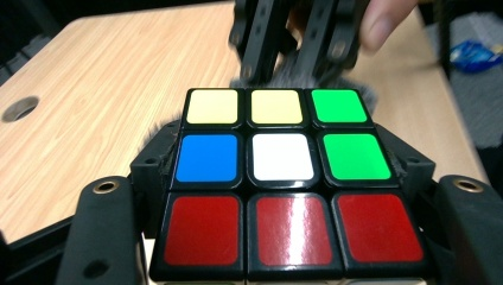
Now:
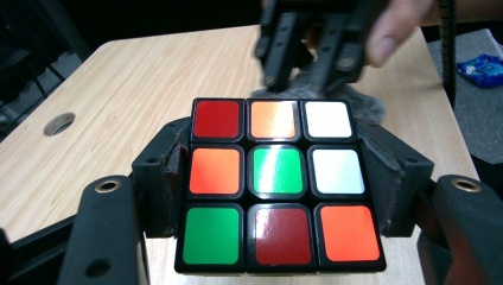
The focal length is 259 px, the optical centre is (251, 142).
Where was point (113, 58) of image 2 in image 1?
[83, 37]
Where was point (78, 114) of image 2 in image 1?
[43, 98]
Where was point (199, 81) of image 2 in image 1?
[178, 61]
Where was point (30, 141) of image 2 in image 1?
out of view
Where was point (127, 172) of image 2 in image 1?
[96, 161]
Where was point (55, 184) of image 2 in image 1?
[13, 176]
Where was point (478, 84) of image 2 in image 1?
[461, 71]
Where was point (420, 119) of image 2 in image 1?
[414, 100]
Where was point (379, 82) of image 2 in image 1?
[370, 61]
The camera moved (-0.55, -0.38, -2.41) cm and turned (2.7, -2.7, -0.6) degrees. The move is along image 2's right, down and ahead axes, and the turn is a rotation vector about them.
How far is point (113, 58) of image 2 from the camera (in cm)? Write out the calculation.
In image 1: (83, 37)
Lens distortion: small
With the camera's turn undone = (83, 37) rotated by (-2.7, 2.7, 0.6) degrees = (104, 52)
Parallax in x = 104 - 113 = -9 px, too small to triangulate
Depth by eye ~ 50.4 cm
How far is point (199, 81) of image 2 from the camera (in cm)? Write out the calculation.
In image 1: (178, 61)
Lens distortion: small
With the camera's turn undone = (178, 61) rotated by (-2.7, 2.7, 0.6) degrees = (193, 74)
Parallax in y = 74 - 81 = -7 px, too small to triangulate
Depth by eye ~ 39.1 cm
